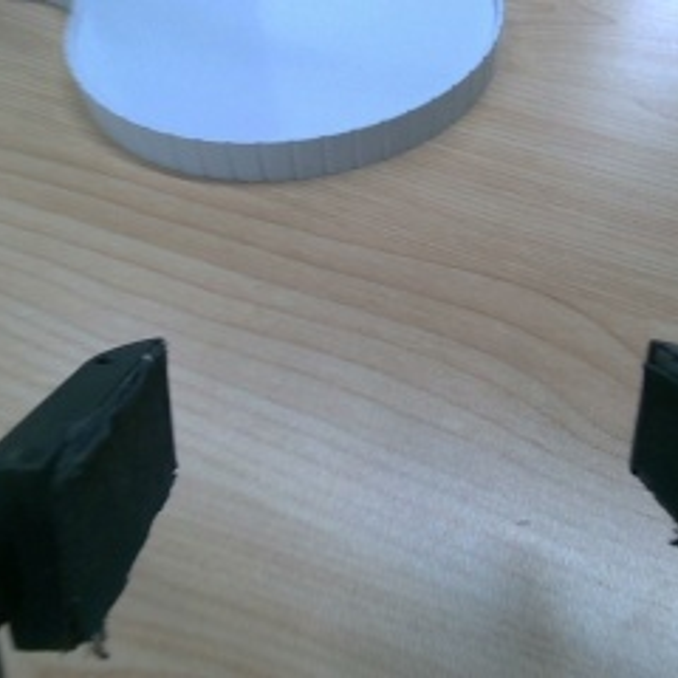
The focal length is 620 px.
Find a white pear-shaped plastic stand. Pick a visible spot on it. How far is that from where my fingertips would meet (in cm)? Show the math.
Where the fingertips would meet: at (397, 374), depth ≈ 11.2 cm
White pear-shaped plastic stand: at (247, 91), depth ≈ 21.1 cm
Forward = object depth - fingertip depth = 21.1 - 11.2 = 9.9 cm
Right of the fingertips ≈ -4.4 cm
Down from the fingertips ≈ -9.1 cm
Total distance = √(forward² + right² + down²) = √(9.9² + (-4.4)² + (-9.1)²) = 14.1 cm
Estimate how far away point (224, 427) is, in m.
0.16
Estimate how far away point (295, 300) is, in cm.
17.7
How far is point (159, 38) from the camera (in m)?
0.23
